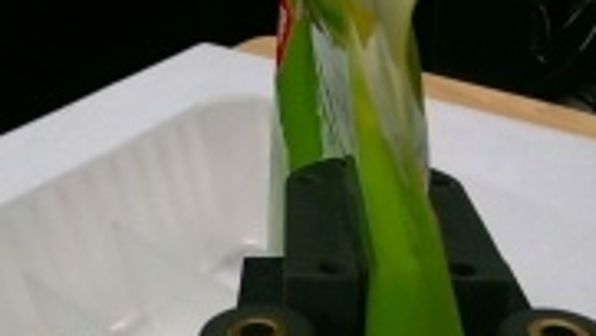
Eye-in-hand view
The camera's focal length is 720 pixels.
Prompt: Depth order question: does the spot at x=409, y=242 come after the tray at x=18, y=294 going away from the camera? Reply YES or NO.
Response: NO.

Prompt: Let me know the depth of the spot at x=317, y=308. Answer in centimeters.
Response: Looks like 7.9 cm.

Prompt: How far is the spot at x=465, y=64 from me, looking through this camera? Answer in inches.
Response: The depth is 63.2 in.

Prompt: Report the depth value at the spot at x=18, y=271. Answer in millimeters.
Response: 319 mm, roughly.

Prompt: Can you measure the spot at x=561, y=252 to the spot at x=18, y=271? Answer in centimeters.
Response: That's roughly 27.0 cm.

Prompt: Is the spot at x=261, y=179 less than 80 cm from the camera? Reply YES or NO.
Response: YES.

